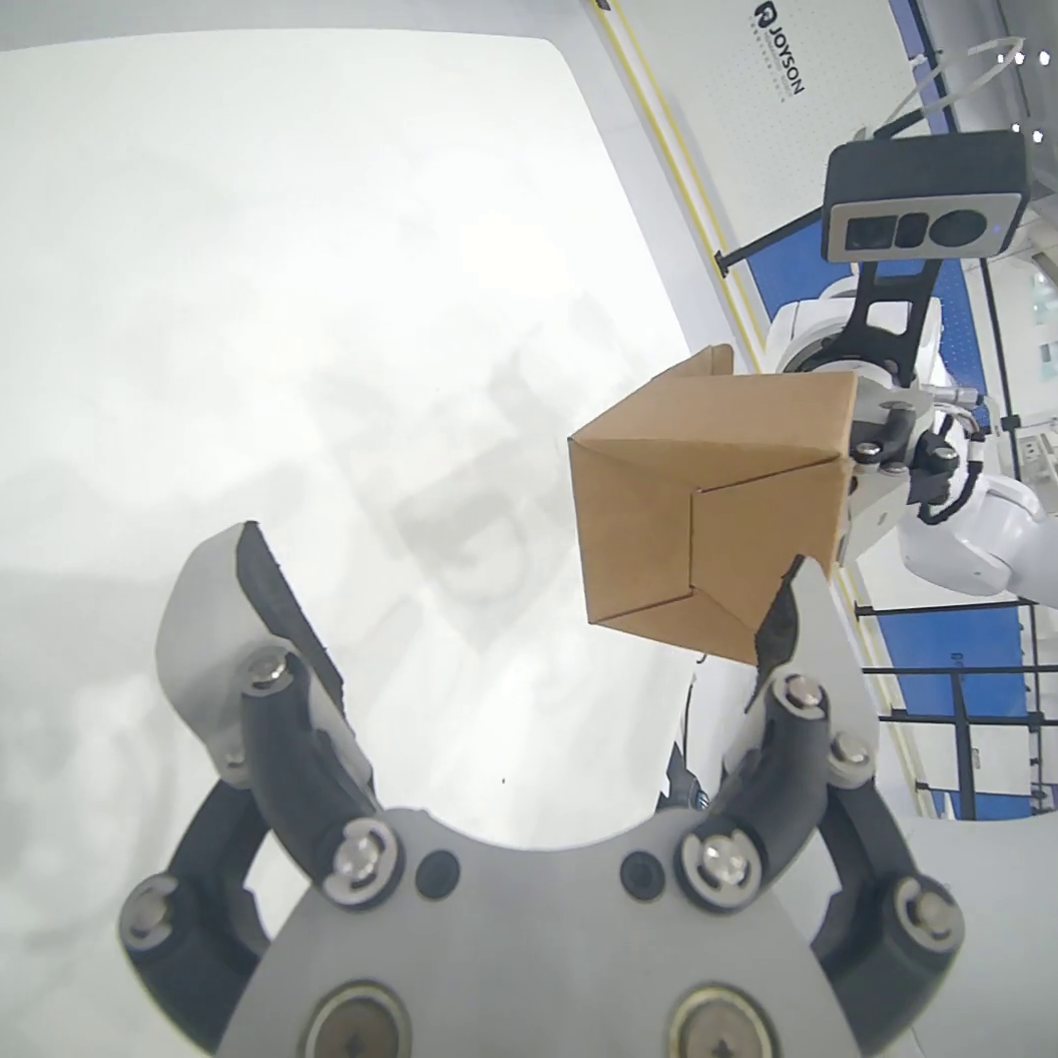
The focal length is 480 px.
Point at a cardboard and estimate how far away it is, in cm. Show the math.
Position in the image: (715, 475)
Edge pixels: (571, 468), (842, 526)
Span in the image = √((842 - 571)² + (526 - 468)²) = 277 px
Real span ≈ 8.3 cm
Distance = focal length × real span / span in the image = 480 × 8.3 / 277 = 14.4 cm
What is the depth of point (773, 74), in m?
2.072
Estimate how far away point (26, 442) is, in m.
0.150
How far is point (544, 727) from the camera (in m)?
0.326
